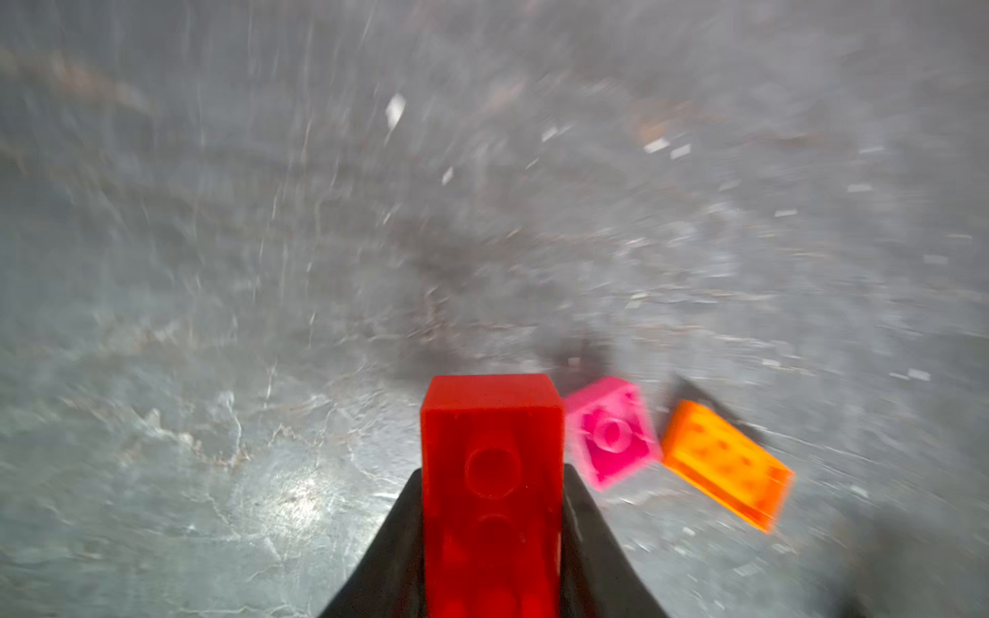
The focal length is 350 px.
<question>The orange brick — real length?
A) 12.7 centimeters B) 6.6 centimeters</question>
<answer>B) 6.6 centimeters</answer>
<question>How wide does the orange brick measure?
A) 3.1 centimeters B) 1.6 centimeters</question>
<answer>A) 3.1 centimeters</answer>
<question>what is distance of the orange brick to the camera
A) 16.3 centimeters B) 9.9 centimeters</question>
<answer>A) 16.3 centimeters</answer>
